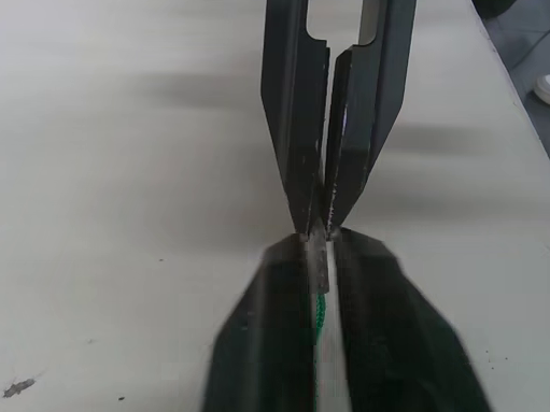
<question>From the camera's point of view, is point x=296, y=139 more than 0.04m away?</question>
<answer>Yes</answer>
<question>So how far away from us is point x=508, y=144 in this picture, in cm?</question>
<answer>Roughly 15.0cm</answer>
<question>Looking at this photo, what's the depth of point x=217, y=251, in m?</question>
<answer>Roughly 0.124m</answer>
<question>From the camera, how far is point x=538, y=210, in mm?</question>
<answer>Roughly 134mm</answer>
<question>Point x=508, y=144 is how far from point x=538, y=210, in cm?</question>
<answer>Roughly 2.8cm</answer>
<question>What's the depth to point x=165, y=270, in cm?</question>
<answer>Roughly 12.0cm</answer>
